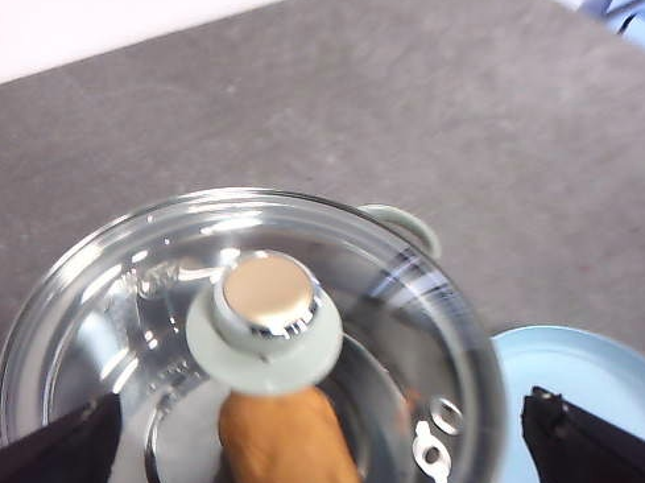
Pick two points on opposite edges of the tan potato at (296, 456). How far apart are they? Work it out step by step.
Actual size ≈ 6.3 cm
Endpoints: (234, 479), (345, 439)
Apparent size = sqrt((345 - 234)^2 + (479 - 439)^2) = 118 px
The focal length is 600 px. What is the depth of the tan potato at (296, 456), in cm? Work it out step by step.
Depth = focal length * actual size / apparent size = 600 * 6.3 / 118 = 32.0 cm
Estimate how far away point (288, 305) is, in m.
0.255
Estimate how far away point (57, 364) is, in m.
0.301
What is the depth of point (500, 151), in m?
0.663
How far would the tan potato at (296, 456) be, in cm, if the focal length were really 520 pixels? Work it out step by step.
Depth = focal length * actual size / apparent size = 520 * 6.3 / 118 = 27.8 cm
